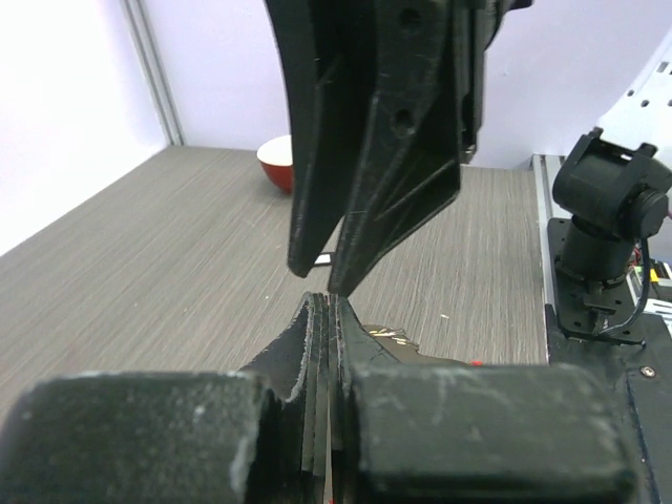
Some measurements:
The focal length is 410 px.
between the point at (161, 120) and the point at (491, 345) which is further from camera
The point at (161, 120).

Which is farther away in this picture, the point at (165, 95) or the point at (112, 235)?
The point at (165, 95).

How far away does the point at (540, 221) sit from the point where this was shot?
542 mm.

Quick one: depth of the point at (506, 139)?
685 mm.

How far away does the point at (512, 449) sit from the point where this was shot?
30 mm.

How far does the point at (165, 95) sit from the point at (491, 345)?
786 mm.

